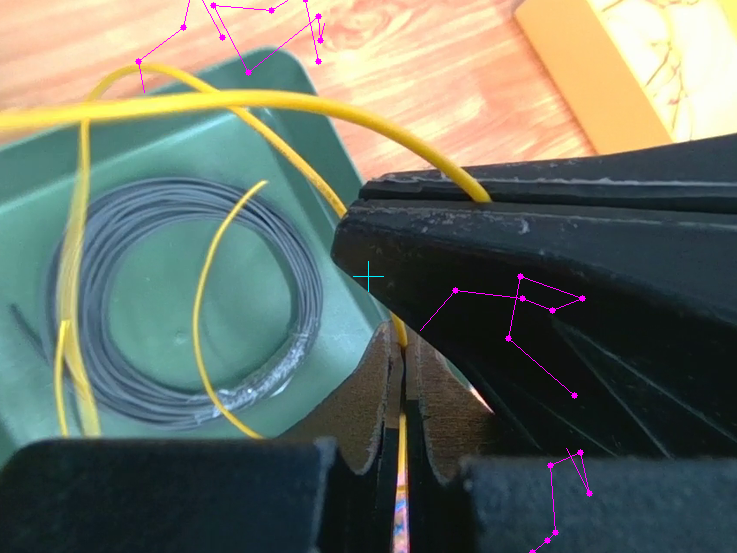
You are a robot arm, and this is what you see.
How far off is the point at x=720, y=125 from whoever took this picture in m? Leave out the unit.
0.405
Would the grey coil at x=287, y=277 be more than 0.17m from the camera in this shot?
yes
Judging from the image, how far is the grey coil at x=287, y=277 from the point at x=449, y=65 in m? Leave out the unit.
0.163
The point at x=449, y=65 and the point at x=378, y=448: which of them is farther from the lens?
point at x=449, y=65
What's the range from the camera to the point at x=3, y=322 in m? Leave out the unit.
0.253
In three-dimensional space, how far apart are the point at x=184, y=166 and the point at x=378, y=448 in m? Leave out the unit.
0.239
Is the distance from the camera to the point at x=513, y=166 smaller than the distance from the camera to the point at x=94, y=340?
yes
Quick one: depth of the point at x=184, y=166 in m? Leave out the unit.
0.281
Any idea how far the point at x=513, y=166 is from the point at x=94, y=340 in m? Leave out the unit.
0.240
